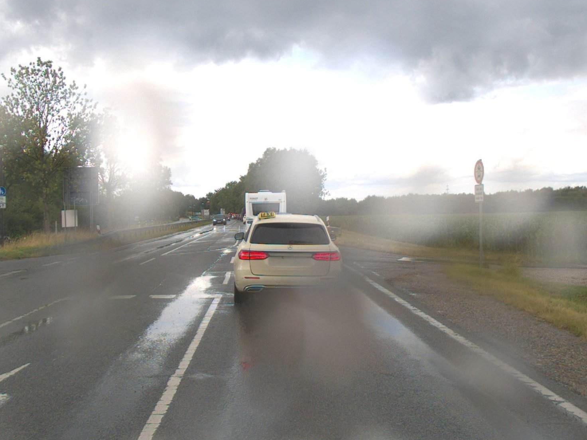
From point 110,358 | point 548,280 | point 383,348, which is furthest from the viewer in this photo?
point 548,280

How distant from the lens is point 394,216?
59062 millimetres

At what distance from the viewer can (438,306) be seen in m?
11.4

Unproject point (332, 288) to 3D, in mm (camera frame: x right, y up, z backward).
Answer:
(607, -1017, -10036)

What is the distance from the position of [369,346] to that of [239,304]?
10.2 ft

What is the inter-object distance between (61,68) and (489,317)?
4176 cm

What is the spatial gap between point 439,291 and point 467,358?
6.55 metres

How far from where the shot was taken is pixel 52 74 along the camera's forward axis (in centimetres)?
4284

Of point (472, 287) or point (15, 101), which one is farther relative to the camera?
point (15, 101)

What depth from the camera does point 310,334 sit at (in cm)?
834

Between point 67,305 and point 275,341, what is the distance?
15.9 ft

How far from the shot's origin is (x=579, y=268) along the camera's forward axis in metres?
22.1

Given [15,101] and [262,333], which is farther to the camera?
[15,101]

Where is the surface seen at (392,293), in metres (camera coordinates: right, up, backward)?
(1.92, -1.36, -12.64)

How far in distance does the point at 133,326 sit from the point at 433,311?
4.69m

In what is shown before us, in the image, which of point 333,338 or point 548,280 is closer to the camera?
point 333,338

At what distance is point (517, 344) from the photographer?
8321 millimetres

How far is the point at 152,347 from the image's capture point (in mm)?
7551

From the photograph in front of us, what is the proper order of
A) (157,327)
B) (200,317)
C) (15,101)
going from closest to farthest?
(157,327), (200,317), (15,101)

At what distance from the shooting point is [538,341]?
8615 mm

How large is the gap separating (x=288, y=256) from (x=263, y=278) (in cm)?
51

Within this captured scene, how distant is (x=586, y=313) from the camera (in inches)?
440

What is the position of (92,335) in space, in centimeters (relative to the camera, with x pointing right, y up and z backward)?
(-260, -142, -824)
